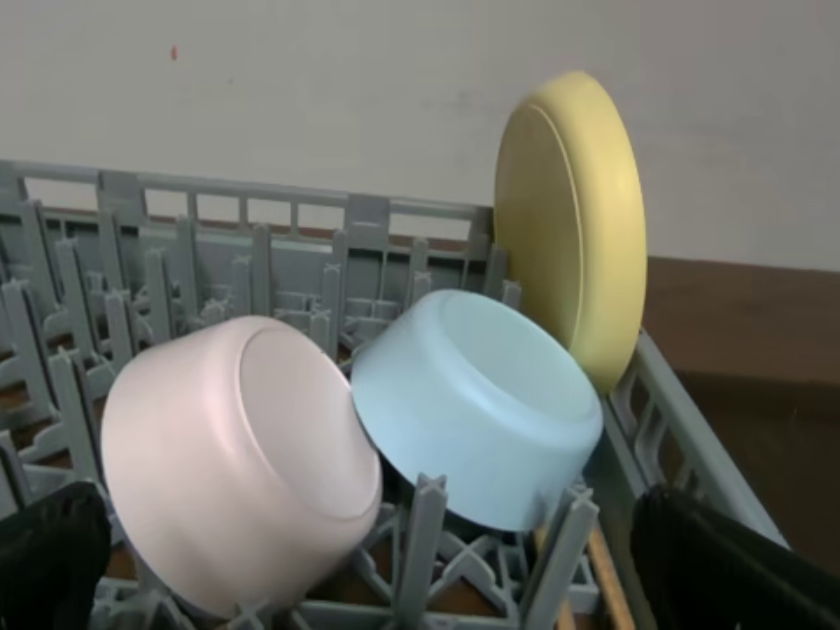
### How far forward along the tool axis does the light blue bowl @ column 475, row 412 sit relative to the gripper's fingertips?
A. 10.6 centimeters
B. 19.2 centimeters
A

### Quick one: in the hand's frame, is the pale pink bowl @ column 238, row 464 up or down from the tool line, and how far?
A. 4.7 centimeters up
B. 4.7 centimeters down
B

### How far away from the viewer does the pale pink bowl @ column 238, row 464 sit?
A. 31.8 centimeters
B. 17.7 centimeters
B

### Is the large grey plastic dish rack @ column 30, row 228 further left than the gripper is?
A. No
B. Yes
B

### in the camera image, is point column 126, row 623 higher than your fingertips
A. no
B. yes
A

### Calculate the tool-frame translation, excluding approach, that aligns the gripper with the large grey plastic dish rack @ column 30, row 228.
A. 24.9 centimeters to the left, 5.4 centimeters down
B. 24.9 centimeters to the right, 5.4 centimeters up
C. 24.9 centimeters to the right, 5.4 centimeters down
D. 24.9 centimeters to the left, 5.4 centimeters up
A

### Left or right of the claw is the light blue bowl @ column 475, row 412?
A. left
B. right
B

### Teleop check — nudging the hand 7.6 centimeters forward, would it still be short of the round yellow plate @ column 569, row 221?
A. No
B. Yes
B

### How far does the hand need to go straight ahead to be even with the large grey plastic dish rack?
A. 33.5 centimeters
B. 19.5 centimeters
A

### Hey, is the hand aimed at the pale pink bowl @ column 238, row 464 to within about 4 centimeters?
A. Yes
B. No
B

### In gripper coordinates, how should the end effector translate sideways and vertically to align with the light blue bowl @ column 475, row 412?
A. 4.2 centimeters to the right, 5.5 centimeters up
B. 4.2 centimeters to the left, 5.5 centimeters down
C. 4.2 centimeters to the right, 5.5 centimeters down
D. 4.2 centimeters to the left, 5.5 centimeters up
C

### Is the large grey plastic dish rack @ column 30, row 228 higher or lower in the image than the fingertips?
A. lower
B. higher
B

